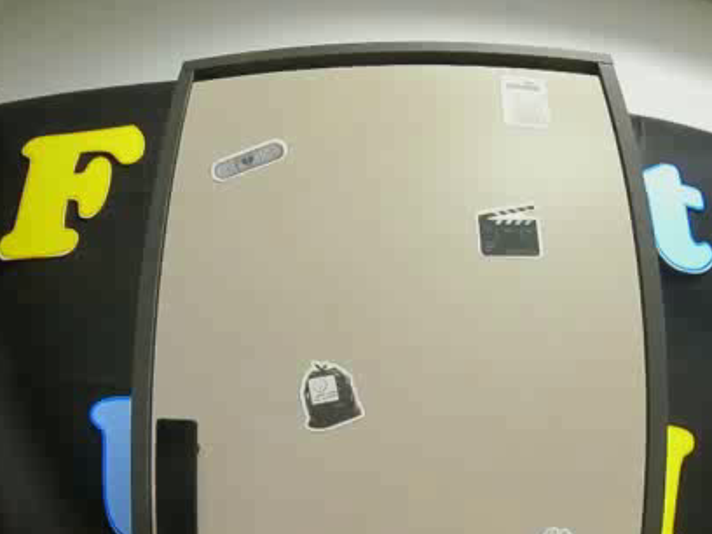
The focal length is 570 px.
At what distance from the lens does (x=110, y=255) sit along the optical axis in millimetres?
888

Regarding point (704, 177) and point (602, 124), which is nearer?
point (602, 124)

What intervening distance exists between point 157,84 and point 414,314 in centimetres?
94.6

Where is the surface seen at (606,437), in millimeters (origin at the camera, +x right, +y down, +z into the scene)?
(156, 112, 304)

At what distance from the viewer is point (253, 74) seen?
46.1 centimetres

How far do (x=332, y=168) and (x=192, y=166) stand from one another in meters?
0.11

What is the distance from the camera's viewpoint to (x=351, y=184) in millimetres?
399

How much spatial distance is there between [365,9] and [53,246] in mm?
908

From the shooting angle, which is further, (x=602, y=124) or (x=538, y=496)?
(x=602, y=124)

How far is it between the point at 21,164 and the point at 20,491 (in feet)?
2.31

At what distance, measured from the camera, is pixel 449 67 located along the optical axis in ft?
1.42

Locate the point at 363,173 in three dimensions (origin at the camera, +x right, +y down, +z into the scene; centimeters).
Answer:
(0.6, -7.8, 40.1)

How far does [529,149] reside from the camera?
0.39m

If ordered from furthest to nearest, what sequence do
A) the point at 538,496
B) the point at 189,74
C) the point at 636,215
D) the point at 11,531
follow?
the point at 11,531 > the point at 189,74 > the point at 636,215 > the point at 538,496

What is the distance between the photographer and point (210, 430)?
34.4 centimetres

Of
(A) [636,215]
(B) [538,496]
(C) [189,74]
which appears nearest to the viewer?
(B) [538,496]

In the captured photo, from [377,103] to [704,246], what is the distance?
2.580 ft

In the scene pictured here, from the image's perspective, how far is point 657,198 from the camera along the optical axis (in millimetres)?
938

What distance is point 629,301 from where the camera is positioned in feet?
1.09

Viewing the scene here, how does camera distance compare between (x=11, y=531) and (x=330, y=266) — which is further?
(x=11, y=531)

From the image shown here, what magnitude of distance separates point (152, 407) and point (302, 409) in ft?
0.36

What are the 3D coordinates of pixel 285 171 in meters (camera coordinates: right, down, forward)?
(-0.052, -0.082, 0.413)

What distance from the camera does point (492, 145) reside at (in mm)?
394
